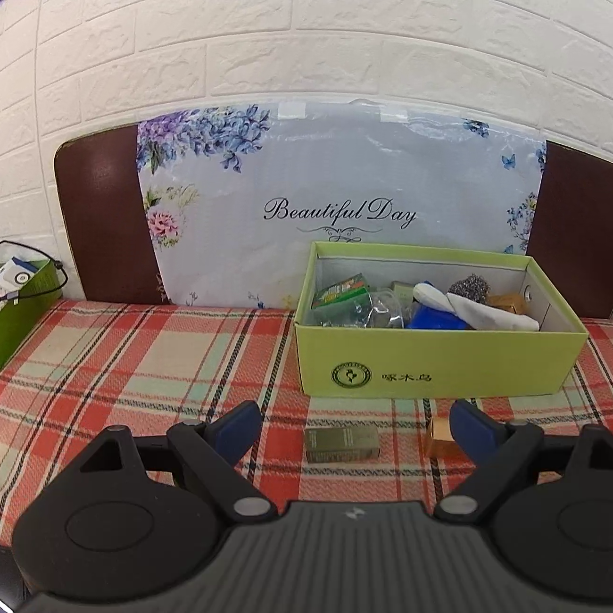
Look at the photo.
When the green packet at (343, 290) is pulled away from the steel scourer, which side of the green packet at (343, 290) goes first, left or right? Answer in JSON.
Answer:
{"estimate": "left"}
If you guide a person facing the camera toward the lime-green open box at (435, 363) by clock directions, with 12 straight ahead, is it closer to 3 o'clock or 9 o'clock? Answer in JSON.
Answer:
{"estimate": "9 o'clock"}
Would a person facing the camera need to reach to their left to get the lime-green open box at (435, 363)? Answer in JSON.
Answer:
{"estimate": "yes"}
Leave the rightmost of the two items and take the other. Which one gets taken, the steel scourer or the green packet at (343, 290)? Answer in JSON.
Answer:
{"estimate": "the green packet"}
